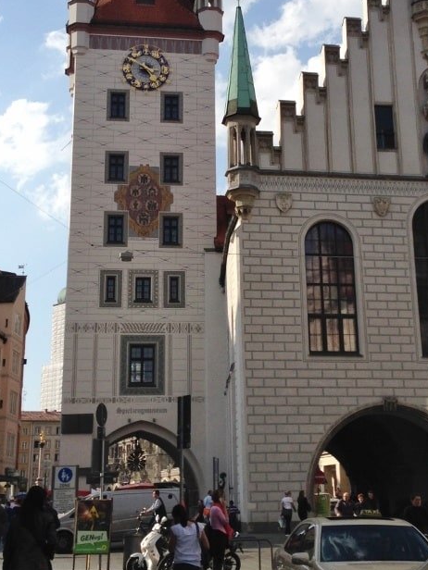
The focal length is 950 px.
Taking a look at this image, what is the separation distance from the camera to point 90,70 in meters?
43.4

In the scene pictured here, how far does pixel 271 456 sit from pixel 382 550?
62.1 feet

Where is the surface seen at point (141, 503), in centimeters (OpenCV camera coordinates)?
(-210, 631, 2815)

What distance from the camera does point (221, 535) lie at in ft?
51.4

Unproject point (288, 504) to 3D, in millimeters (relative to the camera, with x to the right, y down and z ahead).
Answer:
(2190, 6417, 28430)

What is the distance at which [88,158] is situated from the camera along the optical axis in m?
42.3

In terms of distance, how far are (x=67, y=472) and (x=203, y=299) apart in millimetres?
19521

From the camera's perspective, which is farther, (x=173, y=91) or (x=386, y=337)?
(x=173, y=91)

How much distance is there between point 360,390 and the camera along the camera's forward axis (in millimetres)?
31311

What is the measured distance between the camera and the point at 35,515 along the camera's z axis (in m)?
10.4

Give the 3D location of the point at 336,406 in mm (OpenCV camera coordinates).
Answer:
(3970, 3917, 31083)

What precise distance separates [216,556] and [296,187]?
18686 millimetres

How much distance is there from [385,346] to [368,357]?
728 mm

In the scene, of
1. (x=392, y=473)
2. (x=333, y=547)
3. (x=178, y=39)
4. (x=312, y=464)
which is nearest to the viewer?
(x=333, y=547)

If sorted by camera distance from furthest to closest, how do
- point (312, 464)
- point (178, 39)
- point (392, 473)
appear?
1. point (178, 39)
2. point (392, 473)
3. point (312, 464)

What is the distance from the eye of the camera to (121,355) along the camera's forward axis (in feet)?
132

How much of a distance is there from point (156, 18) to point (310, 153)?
15842 mm

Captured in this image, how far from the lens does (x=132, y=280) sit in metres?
41.2

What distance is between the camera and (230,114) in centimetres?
3256

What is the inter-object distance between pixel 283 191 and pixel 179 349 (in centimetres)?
1103

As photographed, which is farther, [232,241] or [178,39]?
[178,39]

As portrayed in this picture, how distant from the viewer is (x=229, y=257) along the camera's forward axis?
35746 millimetres

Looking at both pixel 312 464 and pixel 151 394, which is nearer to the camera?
pixel 312 464
